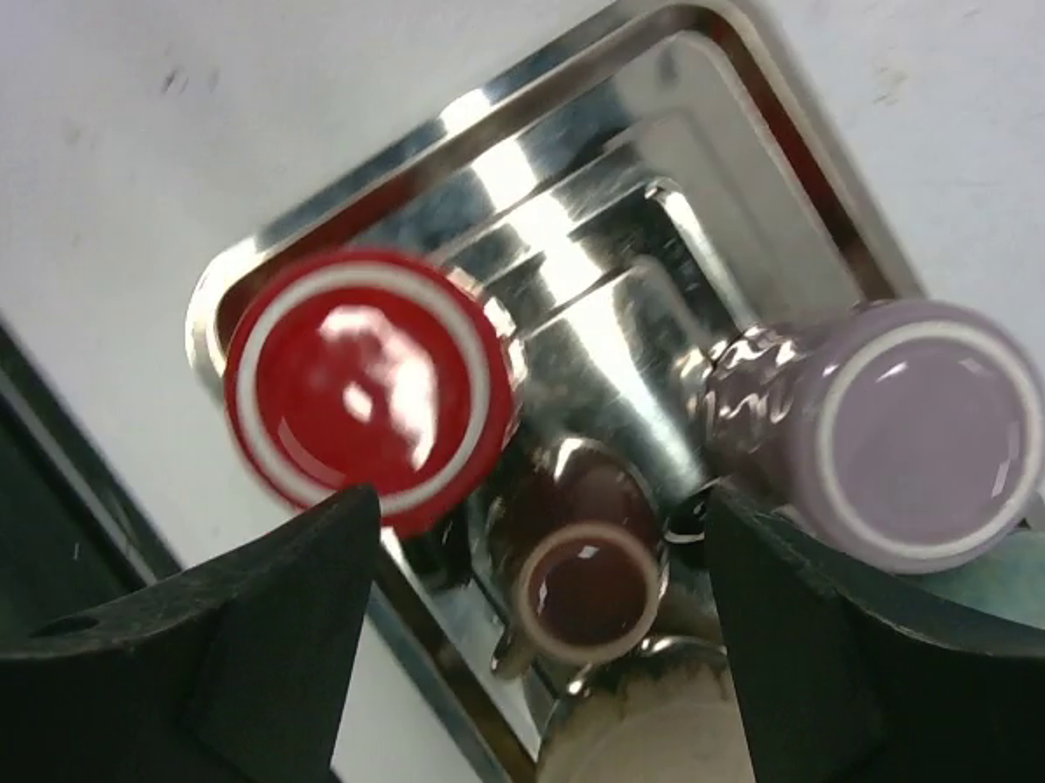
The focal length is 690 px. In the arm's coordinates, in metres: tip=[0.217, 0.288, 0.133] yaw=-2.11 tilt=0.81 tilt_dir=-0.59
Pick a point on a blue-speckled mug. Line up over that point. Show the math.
Blue-speckled mug: at (1042, 581)
Where the gripper would land: (531, 445)
Offset right in the picture ~ 0.160 m
Offset up in the picture ~ -0.037 m
Picture right, in the arm's axes = (cos(yaw), sin(yaw)) = (cos(-2.11), sin(-2.11)) = (-0.513, -0.858)
Picture up, in the arm's axes = (-sin(yaw), cos(yaw)) = (0.858, -0.513)
Move = offset right * picture right + offset up * picture up = 0.160 * (-0.513, -0.858) + (-0.037) * (0.858, -0.513) = (-0.114, -0.118) m
Target = tip + move = (0.217, 0.288) + (-0.114, -0.118) = (0.103, 0.170) m
Distance to move = sqrt((-0.114)**2 + (-0.118)**2) = 0.164 m
Lined up already (within 0.02 m)? 0.164 >= 0.02, so no
